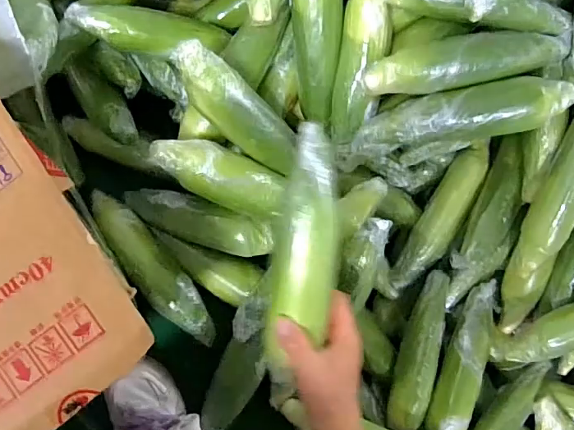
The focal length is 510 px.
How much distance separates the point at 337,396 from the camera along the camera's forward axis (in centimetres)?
41.3

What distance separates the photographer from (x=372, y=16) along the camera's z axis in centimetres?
51.4

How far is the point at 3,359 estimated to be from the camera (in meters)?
0.330

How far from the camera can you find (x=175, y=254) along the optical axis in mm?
625

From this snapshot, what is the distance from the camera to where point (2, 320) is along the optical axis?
335 millimetres

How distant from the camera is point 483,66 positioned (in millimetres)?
500

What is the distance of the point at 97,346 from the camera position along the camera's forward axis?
0.352 m

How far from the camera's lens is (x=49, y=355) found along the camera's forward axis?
0.341 meters

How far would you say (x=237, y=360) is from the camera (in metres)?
0.571
